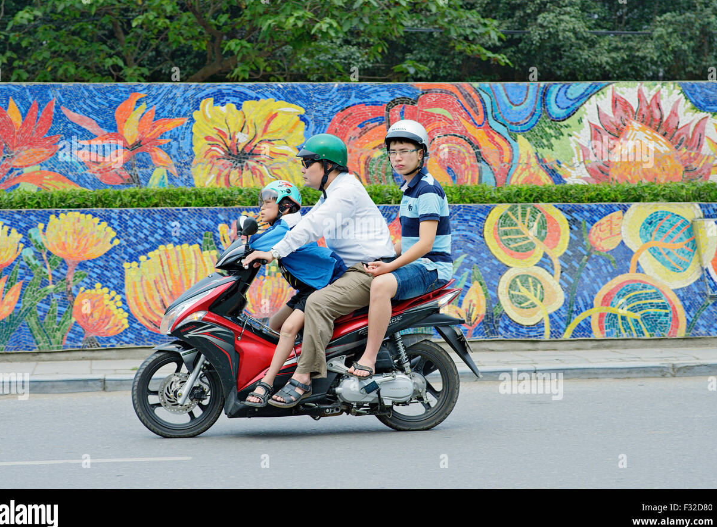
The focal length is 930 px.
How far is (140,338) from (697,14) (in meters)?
18.5

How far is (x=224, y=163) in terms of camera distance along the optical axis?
1053cm

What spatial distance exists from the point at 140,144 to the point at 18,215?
1.67 m

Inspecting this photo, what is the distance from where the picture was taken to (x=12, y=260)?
365 inches

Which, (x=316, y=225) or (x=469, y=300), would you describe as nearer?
(x=316, y=225)

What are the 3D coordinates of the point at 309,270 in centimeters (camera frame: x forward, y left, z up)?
(587, 31, -4)

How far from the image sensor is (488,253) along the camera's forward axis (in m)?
9.77

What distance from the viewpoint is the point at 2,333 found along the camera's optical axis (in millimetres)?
9219

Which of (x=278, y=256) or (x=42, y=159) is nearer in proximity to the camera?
(x=278, y=256)

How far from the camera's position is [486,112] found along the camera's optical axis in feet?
35.1

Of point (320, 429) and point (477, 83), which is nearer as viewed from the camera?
point (320, 429)

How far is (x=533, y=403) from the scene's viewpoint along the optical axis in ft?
23.7

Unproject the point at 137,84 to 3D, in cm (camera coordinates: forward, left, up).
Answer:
(1028, 245, 199)

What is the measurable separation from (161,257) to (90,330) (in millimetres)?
1007

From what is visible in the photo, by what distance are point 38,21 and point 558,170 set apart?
10557 mm

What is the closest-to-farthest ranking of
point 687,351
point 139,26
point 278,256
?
1. point 278,256
2. point 687,351
3. point 139,26

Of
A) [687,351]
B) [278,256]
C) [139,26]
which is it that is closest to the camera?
[278,256]

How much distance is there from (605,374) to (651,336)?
5.24ft

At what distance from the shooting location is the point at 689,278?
990 cm

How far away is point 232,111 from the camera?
34.4 ft

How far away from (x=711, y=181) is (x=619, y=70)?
546 inches

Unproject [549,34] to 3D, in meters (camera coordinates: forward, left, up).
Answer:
(22.53, -4.64, 5.55)
